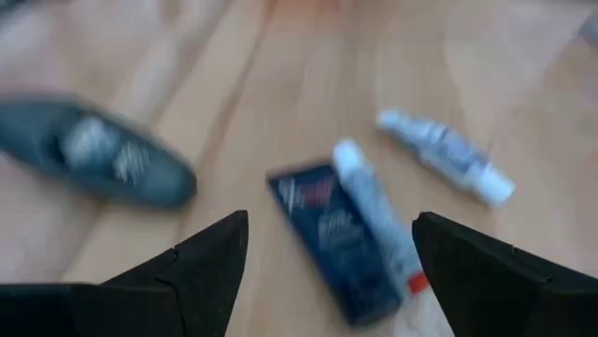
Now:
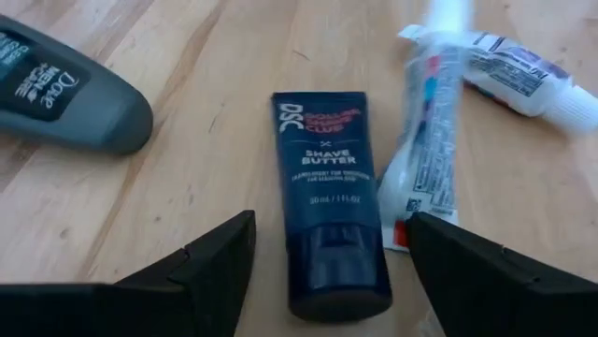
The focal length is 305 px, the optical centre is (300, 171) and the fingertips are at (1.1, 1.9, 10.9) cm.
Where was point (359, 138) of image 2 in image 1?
[346, 200]
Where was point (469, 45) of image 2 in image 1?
[425, 136]
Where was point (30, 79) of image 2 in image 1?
[121, 156]
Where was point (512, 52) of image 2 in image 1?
[451, 145]
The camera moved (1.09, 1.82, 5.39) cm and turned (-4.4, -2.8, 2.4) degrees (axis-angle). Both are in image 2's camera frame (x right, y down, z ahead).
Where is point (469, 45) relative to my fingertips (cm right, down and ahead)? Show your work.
Match in image 1: (425, 136)
Lens distortion: small
Without the rotation = (425, 136) rotated by (4.4, 2.8, -2.4) degrees = (442, 105)
Parallax in y = 105 - 45 = 60 px
Pixels from centre = 105 - 171 = -66 px
Depth = (focal length * move down - pixels from centre * move ahead) / parallax = (305 * 1.82 - (-66) * 5.39) / 60 = (555.1 - (-355.74)) / 60 = 910.84 / 60 = 15.2 cm
Right of the camera = (x - centre x) * depth / focal length = (469 - 300) * 15.2 / 305 = 8.4 cm
Down from the camera = (y - centre y) * depth / focal length = (45 - 171) * 15.2 / 305 = -6.3 cm
From the fingertips = (right, down, depth) - fingertips = (8.4, -6.3, 15.2) - (1.1, 1.9, 10.9) = (7.3, -8.2, 4.3) cm
Between the fingers? no
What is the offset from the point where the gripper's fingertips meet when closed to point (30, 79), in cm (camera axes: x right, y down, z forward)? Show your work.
Match in image 1: (121, 156)
Lens distortion: small
Without the rotation = (121, 156) rotated by (4.4, 2.8, -2.4) degrees = (139, 140)
Parallax in x = 139 - 30 = 109 px
Pixels from centre = 139 - 300 = -161 px
Depth = (focal length * move right - pixels from centre * move ahead) / parallax = (305 * 1.09 - (-161) * 5.39) / 109 = (332.45 - (-867.79)) / 109 = 1200.24 / 109 = 11.0 cm
Right of the camera ~ -9.9 cm
Down from the camera ~ -3.4 cm
From the fingertips = (right, down, depth) - fingertips = (-9.9, -3.4, 11.0) - (1.1, 1.9, 10.9) = (-11.0, -5.3, 0.1) cm
Between the fingers? no
